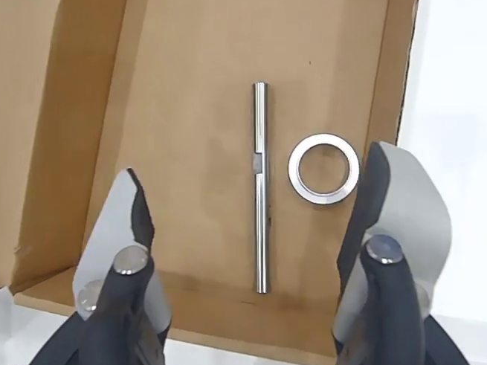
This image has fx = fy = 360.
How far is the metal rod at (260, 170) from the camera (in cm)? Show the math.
Real size ≈ 15.3 cm
Opposite edges: (260, 82), (262, 293)
Size in the image = √((262 - 260)² + (293 - 82)²) = 211 px
Depth = focal length · real size / size in the image = 360 · 15.3 / 211 = 26.1 cm
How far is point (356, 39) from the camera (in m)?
0.272
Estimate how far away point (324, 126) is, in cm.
27.0
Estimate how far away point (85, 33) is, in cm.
25.2
